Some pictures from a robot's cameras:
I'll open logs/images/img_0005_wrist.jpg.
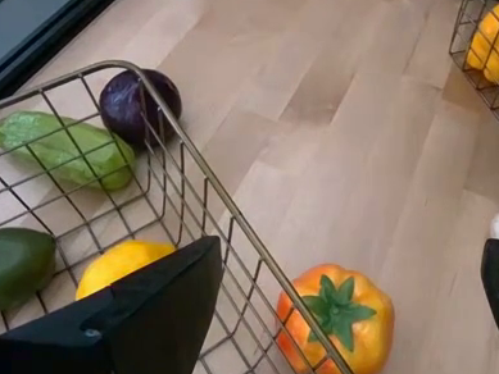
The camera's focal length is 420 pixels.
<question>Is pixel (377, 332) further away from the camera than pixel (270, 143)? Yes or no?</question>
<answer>no</answer>
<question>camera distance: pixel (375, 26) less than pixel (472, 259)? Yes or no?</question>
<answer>no</answer>
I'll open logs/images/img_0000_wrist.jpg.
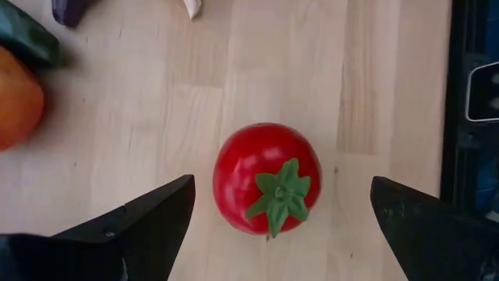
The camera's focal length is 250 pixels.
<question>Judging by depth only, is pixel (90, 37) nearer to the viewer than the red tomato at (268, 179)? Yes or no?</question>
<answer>no</answer>
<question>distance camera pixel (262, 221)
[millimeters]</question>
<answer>141</answer>
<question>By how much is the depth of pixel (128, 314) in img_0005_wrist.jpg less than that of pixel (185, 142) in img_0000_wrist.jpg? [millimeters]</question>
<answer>134</answer>
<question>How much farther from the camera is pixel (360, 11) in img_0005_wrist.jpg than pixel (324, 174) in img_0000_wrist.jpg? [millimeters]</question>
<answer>299</answer>
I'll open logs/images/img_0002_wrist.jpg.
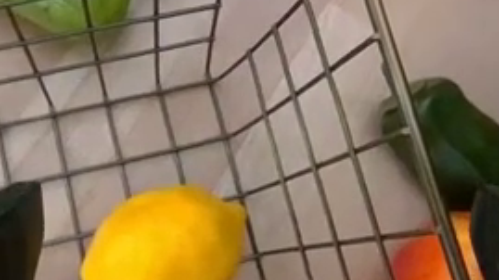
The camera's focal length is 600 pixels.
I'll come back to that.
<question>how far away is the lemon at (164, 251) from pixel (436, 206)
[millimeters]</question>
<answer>111</answer>
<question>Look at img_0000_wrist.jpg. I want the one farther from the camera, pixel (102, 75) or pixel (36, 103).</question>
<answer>pixel (102, 75)</answer>
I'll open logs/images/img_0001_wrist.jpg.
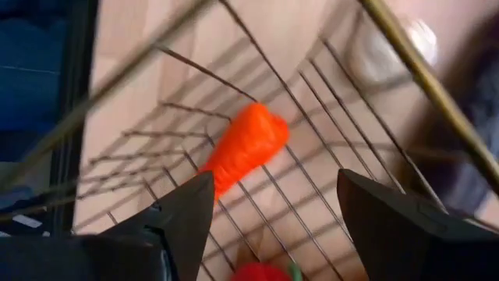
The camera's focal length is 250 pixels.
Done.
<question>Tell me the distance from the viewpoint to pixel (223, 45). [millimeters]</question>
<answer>203</answer>
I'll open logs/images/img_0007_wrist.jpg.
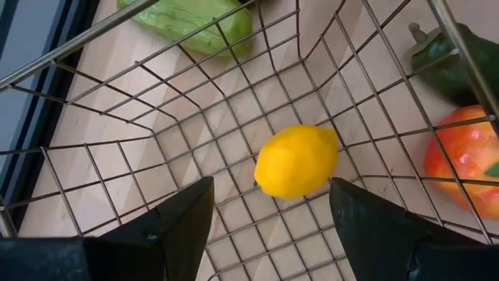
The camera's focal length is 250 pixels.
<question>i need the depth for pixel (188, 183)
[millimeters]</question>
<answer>249</answer>
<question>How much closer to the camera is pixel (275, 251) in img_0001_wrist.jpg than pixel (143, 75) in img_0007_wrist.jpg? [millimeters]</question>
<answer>42</answer>
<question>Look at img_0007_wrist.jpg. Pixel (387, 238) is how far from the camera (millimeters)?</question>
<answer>69</answer>
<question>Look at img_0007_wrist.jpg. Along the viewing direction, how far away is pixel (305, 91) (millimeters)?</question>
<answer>236</answer>
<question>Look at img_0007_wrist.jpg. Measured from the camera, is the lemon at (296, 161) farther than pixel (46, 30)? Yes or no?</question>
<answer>no</answer>
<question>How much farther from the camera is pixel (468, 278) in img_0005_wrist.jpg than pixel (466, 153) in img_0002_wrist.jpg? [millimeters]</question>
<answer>48</answer>
